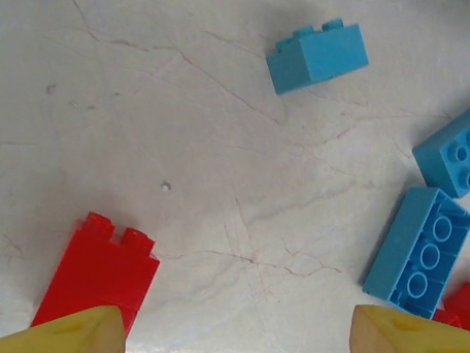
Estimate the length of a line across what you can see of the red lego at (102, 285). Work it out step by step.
Physical size ~ 3.1 cm
Endpoints: (58, 266), (141, 303)
Apparent size = sqrt((141 - 58)**2 + (303 - 266)**2) = 91 px
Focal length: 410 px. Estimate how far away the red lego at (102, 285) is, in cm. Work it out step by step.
Distance from the camera = focal length * physical size / apparent size = 410 * 3.1 / 91 = 14.0 cm
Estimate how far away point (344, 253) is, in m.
0.212
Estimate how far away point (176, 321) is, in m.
0.180
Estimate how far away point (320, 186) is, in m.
0.206
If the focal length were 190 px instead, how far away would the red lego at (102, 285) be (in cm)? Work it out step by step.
Distance from the camera = focal length * physical size / apparent size = 190 * 3.1 / 91 = 6.5 cm
